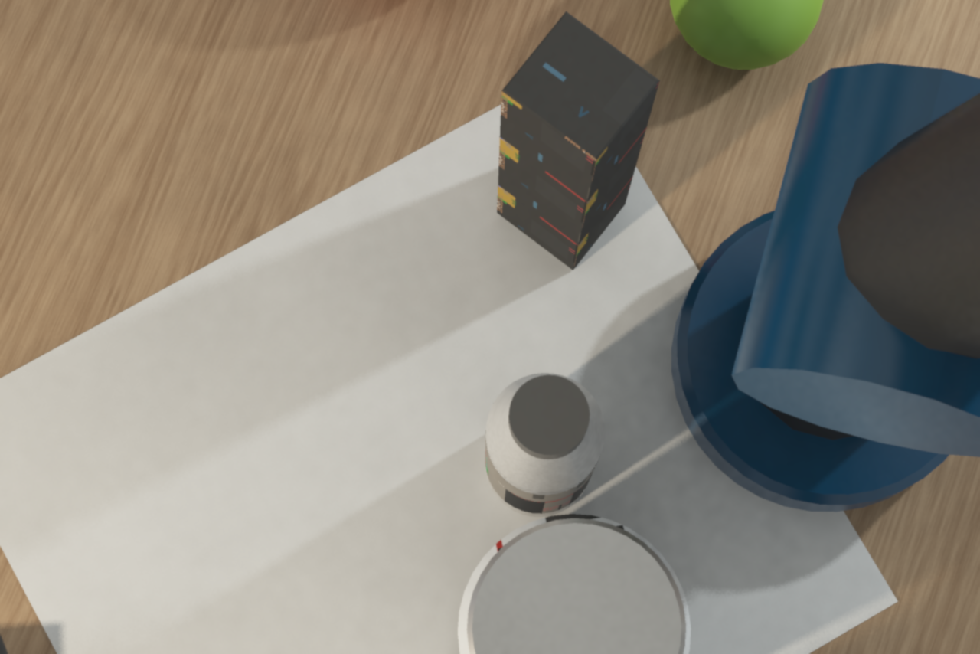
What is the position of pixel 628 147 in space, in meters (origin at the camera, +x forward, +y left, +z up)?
(0.813, -0.054, 0.069)

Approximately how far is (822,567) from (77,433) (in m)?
0.330

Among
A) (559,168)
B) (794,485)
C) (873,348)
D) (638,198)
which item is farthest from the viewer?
(638,198)

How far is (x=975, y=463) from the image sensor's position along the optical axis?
92.0 cm

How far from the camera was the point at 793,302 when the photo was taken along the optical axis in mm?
699

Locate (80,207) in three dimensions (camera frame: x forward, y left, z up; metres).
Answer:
(0.939, 0.183, 0.053)

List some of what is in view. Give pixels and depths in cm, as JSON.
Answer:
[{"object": "box", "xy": [571, 138], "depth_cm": 75.6}]

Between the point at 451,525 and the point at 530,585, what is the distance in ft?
0.427

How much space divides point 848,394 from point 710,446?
194mm

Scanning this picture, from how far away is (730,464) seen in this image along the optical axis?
887 mm

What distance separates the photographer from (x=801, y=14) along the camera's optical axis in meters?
0.905

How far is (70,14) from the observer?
3.137 ft

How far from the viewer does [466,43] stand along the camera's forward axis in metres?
0.955

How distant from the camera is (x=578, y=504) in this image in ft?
3.000

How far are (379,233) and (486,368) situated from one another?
7.8 centimetres

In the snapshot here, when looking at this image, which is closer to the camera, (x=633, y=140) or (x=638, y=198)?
(x=633, y=140)

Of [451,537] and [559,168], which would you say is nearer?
[559,168]

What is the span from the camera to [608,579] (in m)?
0.787
